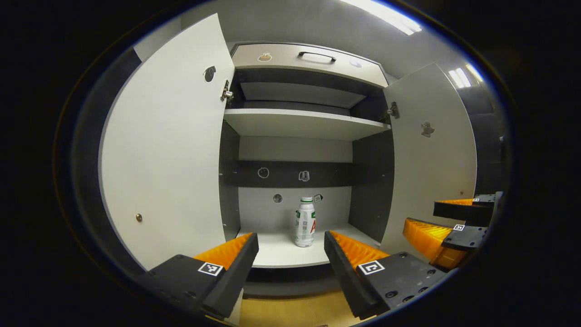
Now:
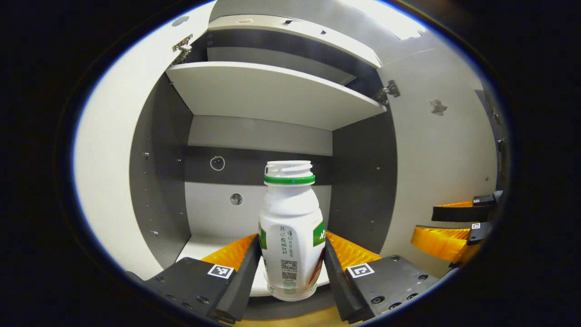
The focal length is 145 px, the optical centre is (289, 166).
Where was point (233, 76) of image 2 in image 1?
[270, 118]
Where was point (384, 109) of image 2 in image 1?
[388, 127]
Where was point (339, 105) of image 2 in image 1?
[351, 127]
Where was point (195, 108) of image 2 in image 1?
[241, 131]
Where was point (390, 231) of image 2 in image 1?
[388, 224]
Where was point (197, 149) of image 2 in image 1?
[247, 163]
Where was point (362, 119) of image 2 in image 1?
[373, 134]
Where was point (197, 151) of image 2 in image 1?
[248, 165]
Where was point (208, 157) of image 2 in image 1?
[256, 169]
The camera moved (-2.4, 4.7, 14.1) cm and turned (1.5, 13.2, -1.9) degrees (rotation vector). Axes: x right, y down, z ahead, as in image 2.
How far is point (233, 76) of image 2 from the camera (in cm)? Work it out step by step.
Match in image 1: (270, 118)
Lens distortion: too large to triangulate
Estimated depth ≈ 20.0 cm
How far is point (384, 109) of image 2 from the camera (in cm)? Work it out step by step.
Match in image 1: (388, 127)
Lens distortion: too large to triangulate
Estimated depth ≈ 28.9 cm
